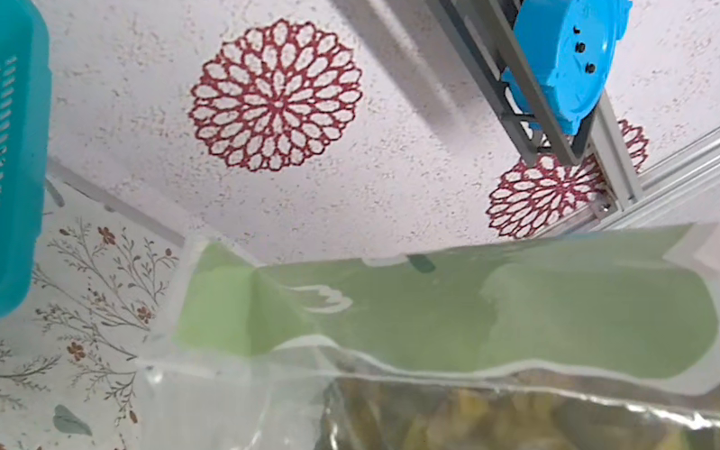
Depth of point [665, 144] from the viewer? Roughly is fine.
78 cm
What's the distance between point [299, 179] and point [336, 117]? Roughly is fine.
8 cm
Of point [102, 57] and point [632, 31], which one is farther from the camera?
Point [632, 31]
